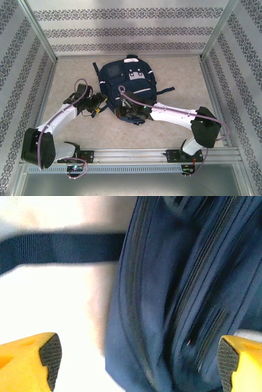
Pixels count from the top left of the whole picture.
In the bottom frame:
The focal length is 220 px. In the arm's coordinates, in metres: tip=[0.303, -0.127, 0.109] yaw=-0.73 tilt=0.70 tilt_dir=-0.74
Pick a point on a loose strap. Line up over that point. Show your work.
Loose strap: pixel (42, 250)
Spot straight below the gripper: (56, 268)
Offset right in the picture ≈ -0.006 m
Offset up in the picture ≈ 0.016 m
Picture right, in the arm's axes = (cos(yaw), sin(yaw)) = (cos(-0.73), sin(-0.73)) = (0.745, -0.667)
Picture up, in the arm's axes = (-sin(yaw), cos(yaw)) = (0.667, 0.745)
Move = offset right × picture right + offset up × picture up = -0.006 × (0.745, -0.667) + 0.016 × (0.667, 0.745) = (0.006, 0.016) m
Goal = tip + move = (0.303, -0.127) + (0.006, 0.016) = (0.309, -0.111) m
Length of the move = √(0.006² + 0.016²) = 0.017 m
Lined up before the move (within 0.02 m)? 0.017 < 0.02, so yes
